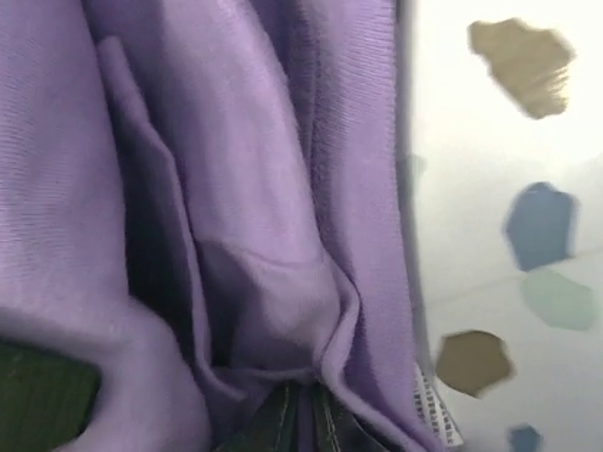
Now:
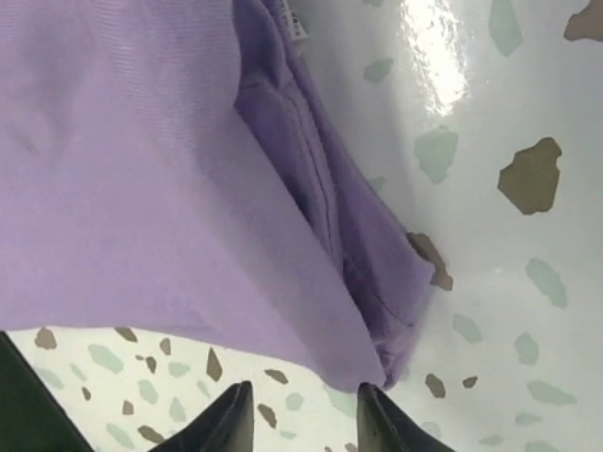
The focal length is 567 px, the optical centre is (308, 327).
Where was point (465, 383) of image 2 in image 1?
out of view
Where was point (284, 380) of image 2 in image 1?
out of view
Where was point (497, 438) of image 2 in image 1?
out of view
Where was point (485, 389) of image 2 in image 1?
out of view
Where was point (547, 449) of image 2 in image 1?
out of view
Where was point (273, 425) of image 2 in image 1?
out of view
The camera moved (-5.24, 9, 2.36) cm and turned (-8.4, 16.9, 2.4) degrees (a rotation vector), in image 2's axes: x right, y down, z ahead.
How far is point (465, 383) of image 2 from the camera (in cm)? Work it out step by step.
Match in image 1: out of view, so can't triangulate
Depth by eye ≈ 18.7 cm
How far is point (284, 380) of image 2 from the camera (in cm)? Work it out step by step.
Match in image 1: out of view, so can't triangulate
Depth by eye ≈ 22.5 cm
